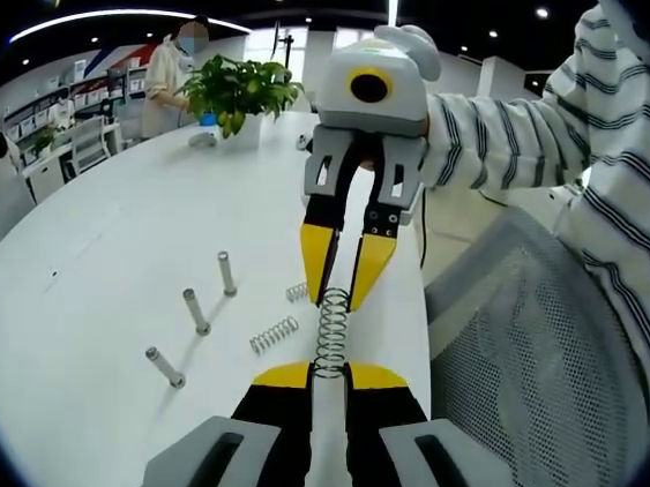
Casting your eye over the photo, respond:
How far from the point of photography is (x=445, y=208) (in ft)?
8.083

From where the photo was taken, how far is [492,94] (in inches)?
112.36

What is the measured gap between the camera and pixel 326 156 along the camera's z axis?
166 millimetres

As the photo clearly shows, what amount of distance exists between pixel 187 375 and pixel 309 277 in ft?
0.546

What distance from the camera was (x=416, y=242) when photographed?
40.3cm

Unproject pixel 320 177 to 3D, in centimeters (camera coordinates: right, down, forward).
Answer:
(-0.3, -4.6, 16.3)

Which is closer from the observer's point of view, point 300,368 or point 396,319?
point 300,368

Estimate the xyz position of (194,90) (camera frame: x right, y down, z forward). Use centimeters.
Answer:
(-40.7, -47.4, 56.5)

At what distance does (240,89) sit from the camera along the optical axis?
0.574m

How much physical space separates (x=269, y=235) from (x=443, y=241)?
1884 millimetres

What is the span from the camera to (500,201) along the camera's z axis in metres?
2.898

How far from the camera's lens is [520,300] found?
19.0cm

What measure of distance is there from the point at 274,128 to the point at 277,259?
0.986 m

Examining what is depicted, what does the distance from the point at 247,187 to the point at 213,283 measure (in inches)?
11.34

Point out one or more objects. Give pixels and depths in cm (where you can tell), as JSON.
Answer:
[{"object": "spring", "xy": [333, 327], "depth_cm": 13.7}, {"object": "mesh chair", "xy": [527, 345]}, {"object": "pins", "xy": [194, 311], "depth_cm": 20.1}]

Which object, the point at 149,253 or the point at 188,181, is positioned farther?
the point at 188,181

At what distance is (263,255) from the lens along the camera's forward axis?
1.099 feet

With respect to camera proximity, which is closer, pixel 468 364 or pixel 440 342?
pixel 468 364
